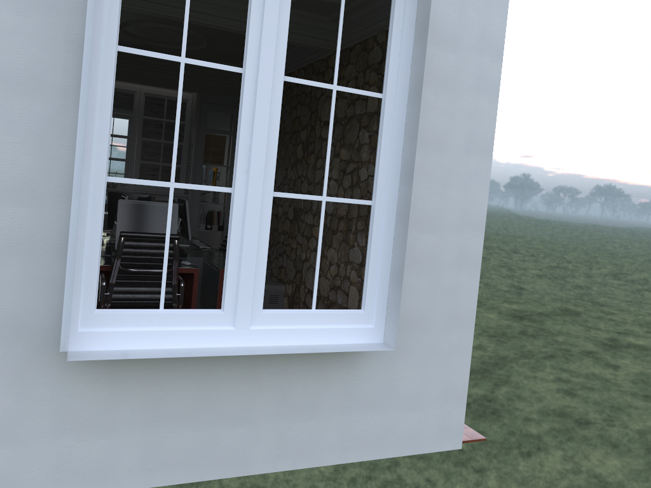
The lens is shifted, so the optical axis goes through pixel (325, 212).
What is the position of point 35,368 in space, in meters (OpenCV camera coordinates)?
(-1.23, 0.66, 2.39)

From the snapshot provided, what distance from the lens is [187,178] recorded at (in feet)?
26.8

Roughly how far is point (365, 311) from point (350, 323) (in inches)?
4.0

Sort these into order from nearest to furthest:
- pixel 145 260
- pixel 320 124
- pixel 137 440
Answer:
1. pixel 137 440
2. pixel 145 260
3. pixel 320 124

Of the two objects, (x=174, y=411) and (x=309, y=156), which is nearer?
(x=174, y=411)

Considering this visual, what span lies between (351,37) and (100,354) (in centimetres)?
360

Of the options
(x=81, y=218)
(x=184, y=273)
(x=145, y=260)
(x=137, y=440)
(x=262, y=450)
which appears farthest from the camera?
(x=184, y=273)

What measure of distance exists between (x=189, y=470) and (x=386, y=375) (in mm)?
1125

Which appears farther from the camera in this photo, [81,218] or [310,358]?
[310,358]

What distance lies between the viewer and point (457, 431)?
335cm

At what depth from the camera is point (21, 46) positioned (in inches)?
90.0

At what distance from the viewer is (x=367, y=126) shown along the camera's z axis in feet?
15.5

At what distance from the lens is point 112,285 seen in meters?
4.07

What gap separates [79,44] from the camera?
2372 mm

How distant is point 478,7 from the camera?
3186 millimetres

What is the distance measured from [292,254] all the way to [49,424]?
12.3 ft

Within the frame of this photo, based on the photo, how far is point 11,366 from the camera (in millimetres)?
2356

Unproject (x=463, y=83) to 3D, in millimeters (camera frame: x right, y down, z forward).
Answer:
(778, -729, 3181)

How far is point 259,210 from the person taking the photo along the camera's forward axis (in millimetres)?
2605

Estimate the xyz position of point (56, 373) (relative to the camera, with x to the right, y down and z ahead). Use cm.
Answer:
(-116, 70, 243)

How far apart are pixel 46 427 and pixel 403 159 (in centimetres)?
206

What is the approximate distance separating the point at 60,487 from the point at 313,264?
10.8 feet

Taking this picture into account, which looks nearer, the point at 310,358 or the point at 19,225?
the point at 19,225
